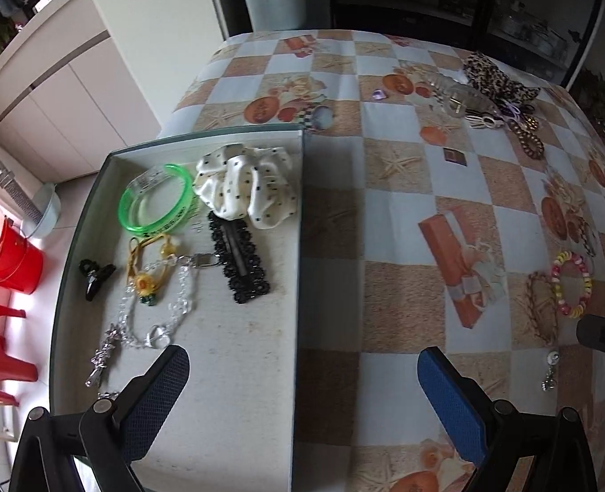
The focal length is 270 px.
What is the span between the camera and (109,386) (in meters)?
0.16

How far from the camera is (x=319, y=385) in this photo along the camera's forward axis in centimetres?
16.5

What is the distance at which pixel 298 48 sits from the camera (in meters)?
0.35

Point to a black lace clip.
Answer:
[238,260]

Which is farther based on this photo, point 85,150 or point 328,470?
point 85,150

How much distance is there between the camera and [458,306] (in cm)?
17.9

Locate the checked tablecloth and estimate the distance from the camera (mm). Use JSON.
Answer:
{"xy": [388, 196], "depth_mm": 223}

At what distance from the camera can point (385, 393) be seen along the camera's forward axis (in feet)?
0.52

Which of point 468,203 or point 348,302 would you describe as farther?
point 468,203

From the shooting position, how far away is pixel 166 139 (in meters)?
0.23

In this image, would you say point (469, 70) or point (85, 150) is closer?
point (469, 70)

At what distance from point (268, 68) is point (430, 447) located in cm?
45.6

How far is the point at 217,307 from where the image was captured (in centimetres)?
18.8

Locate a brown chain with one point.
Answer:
(527, 140)

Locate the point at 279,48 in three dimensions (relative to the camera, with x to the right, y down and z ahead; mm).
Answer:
(-36, -321, 359)

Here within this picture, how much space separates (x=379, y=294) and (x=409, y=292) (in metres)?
0.02

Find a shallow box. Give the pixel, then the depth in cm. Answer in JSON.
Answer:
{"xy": [227, 365], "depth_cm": 17.1}

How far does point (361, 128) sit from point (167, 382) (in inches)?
10.63

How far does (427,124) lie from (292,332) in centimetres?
25.5

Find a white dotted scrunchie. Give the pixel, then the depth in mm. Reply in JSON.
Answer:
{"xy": [250, 186], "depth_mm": 169}

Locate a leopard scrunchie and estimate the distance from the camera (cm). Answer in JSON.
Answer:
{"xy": [495, 78], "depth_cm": 24.9}

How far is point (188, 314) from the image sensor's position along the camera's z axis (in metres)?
0.19

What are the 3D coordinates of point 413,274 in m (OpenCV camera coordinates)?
(0.083, 0.020, 0.193)
